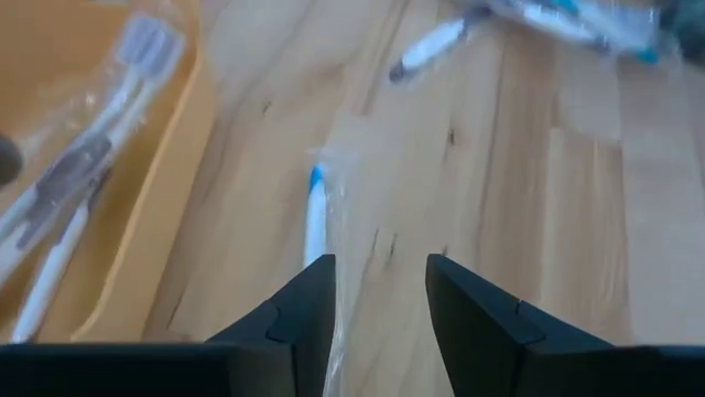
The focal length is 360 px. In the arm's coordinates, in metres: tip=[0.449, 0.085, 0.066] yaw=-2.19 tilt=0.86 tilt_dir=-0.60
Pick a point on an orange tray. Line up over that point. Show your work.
Orange tray: at (165, 165)
Going straight down, the gripper lands at: (379, 315)
Gap right in the picture ~ -0.094 m
Gap up in the picture ~ 0.055 m
Picture right, in the arm's axes = (cos(yaw), sin(yaw)) = (cos(-2.19), sin(-2.19)) = (-0.580, -0.814)
Picture up, in the arm's axes = (-sin(yaw), cos(yaw)) = (0.814, -0.580)
Move = gap right * picture right + gap up * picture up = -0.094 * (-0.580, -0.814) + 0.055 * (0.814, -0.580) = (0.099, 0.045) m
Goal = tip + move = (0.449, 0.085) + (0.099, 0.045) = (0.548, 0.130) m
Length of the move = sqrt(0.099**2 + 0.045**2) = 0.109 m
Lined up before moving (within 0.02 m)? 0.109 >= 0.02, so no
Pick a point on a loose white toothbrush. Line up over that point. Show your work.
Loose white toothbrush: at (433, 46)
Going straight down, the gripper lands at: (379, 315)
Gap right in the picture ~ 0.045 m
Gap up in the picture ~ 0.180 m
Picture right, in the arm's axes = (cos(yaw), sin(yaw)) = (cos(-2.19), sin(-2.19)) = (-0.580, -0.814)
Picture up, in the arm's axes = (-sin(yaw), cos(yaw)) = (0.814, -0.580)
Move = gap right * picture right + gap up * picture up = 0.045 * (-0.580, -0.814) + 0.180 * (0.814, -0.580) = (0.120, -0.141) m
Goal = tip + move = (0.449, 0.085) + (0.120, -0.141) = (0.569, -0.056) m
Length of the move = sqrt(0.120**2 + (-0.141)**2) = 0.185 m
Lined up before moving (within 0.02 m)? 0.185 >= 0.02, so no
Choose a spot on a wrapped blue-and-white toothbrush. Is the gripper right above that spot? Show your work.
Wrapped blue-and-white toothbrush: at (316, 215)
Going straight down, the gripper lands at: (379, 315)
Gap right in the picture ~ -0.033 m
Gap up in the picture ~ 0.053 m
Picture right, in the arm's axes = (cos(yaw), sin(yaw)) = (cos(-2.19), sin(-2.19)) = (-0.580, -0.814)
Picture up, in the arm's axes = (-sin(yaw), cos(yaw)) = (0.814, -0.580)
Move = gap right * picture right + gap up * picture up = -0.033 * (-0.580, -0.814) + 0.053 * (0.814, -0.580) = (0.062, -0.004) m
Goal = tip + move = (0.449, 0.085) + (0.062, -0.004) = (0.511, 0.081) m
Length of the move = sqrt(0.062**2 + (-0.004)**2) = 0.062 m
Lined up (within 0.02 m)? 0.062 >= 0.02, so no
